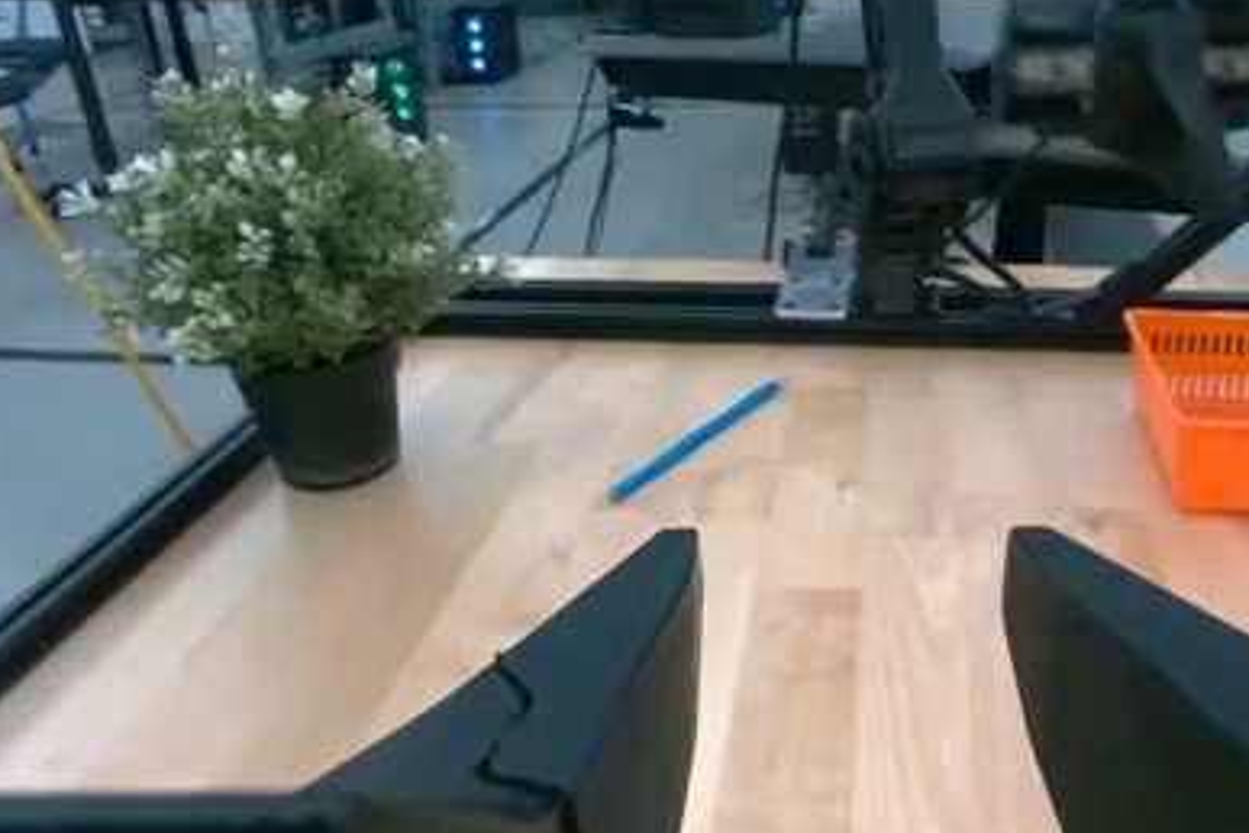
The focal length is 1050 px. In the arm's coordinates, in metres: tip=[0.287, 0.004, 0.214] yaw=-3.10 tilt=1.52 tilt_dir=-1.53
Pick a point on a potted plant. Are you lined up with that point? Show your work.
Potted plant: at (288, 263)
Where the gripper would land, going straight down: below the image
Error right in the image ≈ -0.230 m
Error up in the image ≈ 0.366 m
Image right, in the arm's axes = (cos(yaw), sin(yaw)) = (cos(-3.10), sin(-3.10)) = (-0.999, -0.042)
Image up, in the arm's axes = (-sin(yaw), cos(yaw)) = (0.042, -0.999)
Move = error right × image right + error up × image up = -0.230 × (-0.999, -0.042) + 0.366 × (0.042, -0.999) = (0.245, -0.356) m
Target = tip + move = (0.287, 0.004) + (0.245, -0.356) = (0.532, -0.352) m
Distance to move = √(0.245² + (-0.356)²) = 0.432 m
Lined up (within 0.02 m)? 0.432 ≥ 0.02, so no
